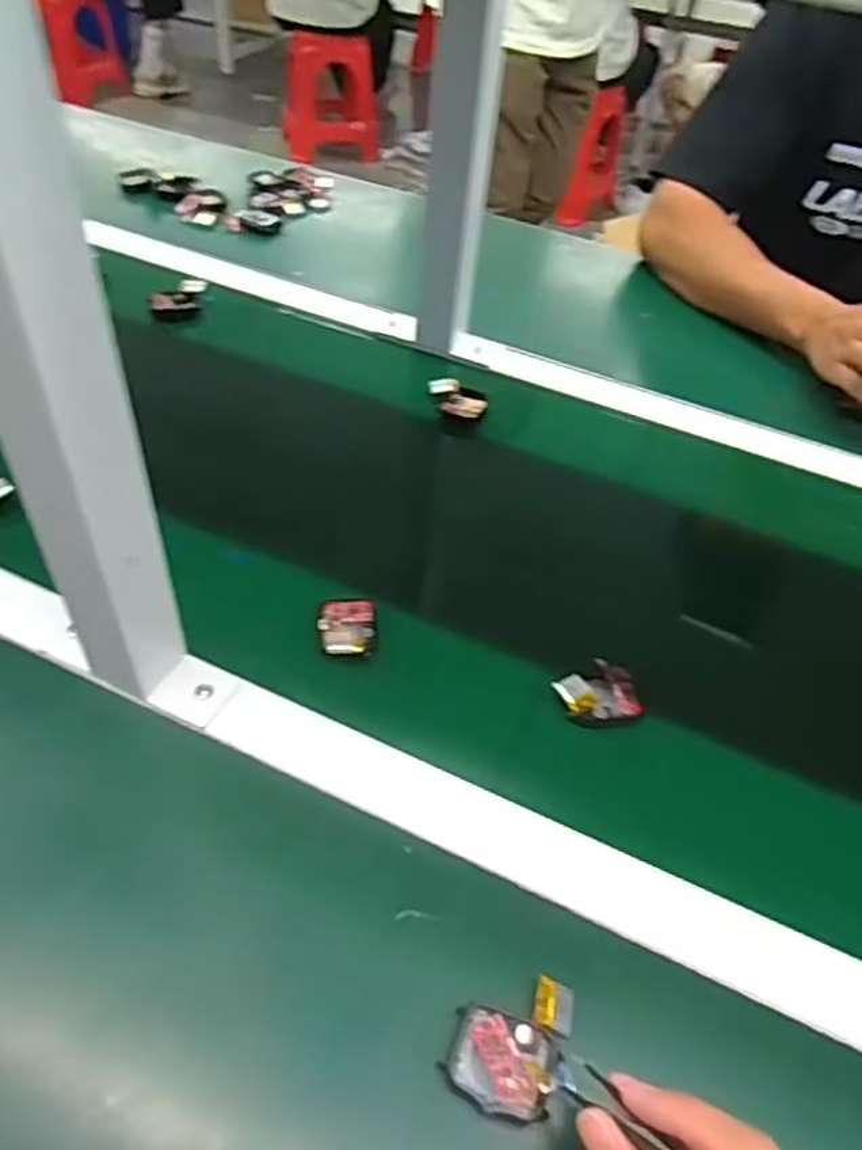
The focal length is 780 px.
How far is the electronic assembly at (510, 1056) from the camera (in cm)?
34.0
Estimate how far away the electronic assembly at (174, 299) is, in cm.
76.4
